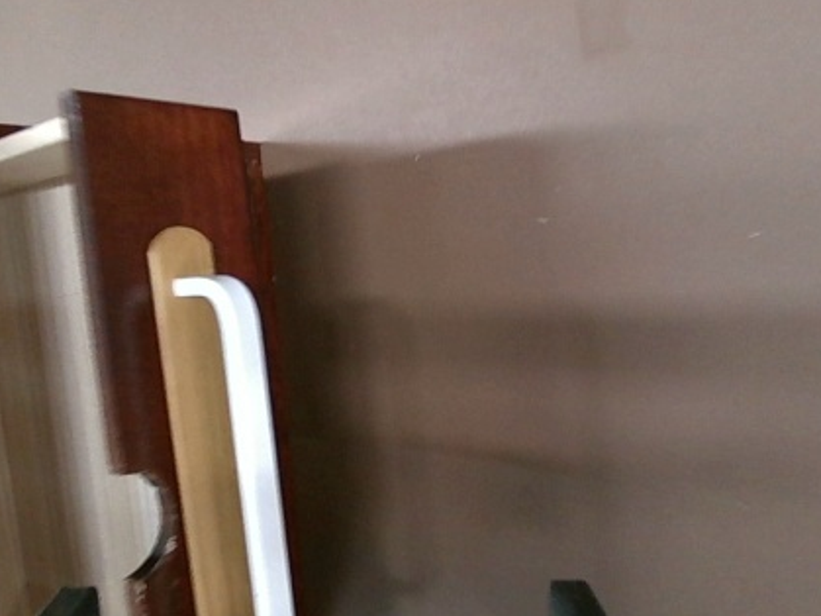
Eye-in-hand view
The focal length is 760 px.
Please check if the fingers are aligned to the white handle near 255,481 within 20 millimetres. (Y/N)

N

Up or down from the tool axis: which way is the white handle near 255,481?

Shift down.

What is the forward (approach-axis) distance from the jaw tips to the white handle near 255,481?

It's 4.3 inches.

